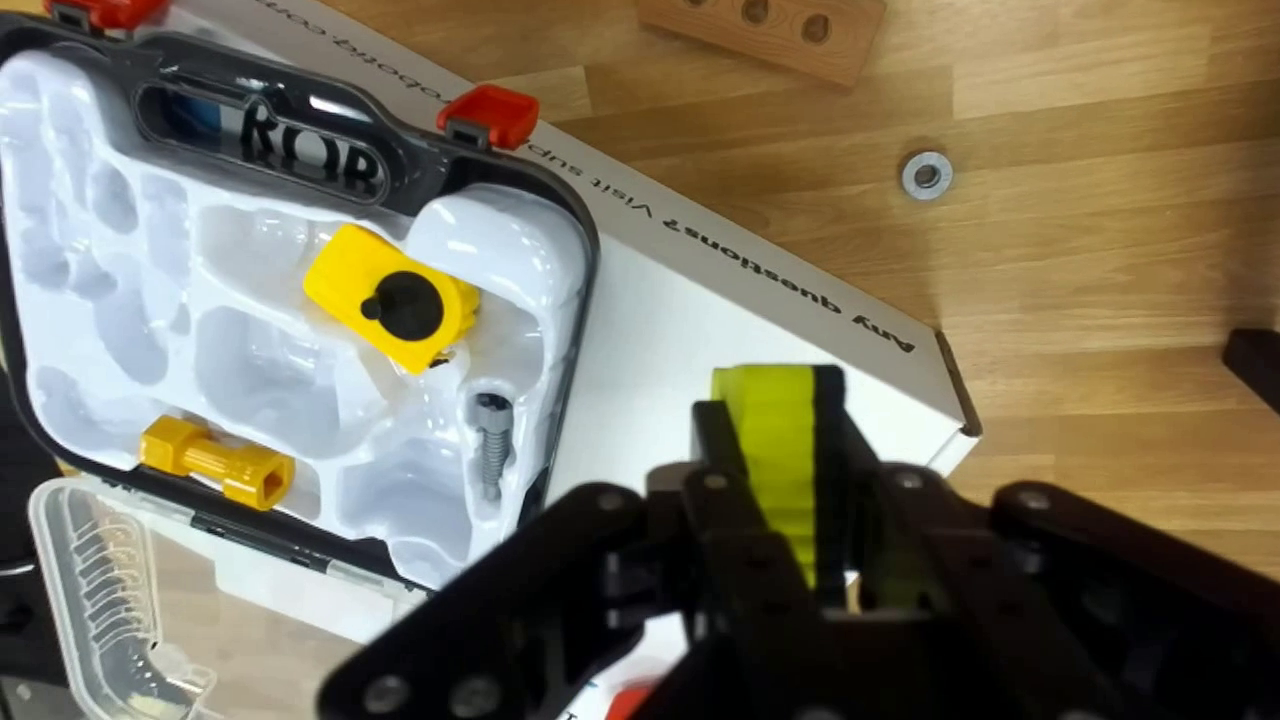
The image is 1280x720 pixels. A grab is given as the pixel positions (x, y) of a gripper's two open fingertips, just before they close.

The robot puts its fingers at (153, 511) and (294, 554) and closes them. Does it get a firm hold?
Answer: No

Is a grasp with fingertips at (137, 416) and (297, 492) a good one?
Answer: Yes

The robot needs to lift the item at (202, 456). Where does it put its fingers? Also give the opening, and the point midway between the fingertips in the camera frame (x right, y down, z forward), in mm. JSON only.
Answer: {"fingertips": [[136, 430], [297, 493]], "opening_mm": 89, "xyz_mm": [-210, 49, 364]}

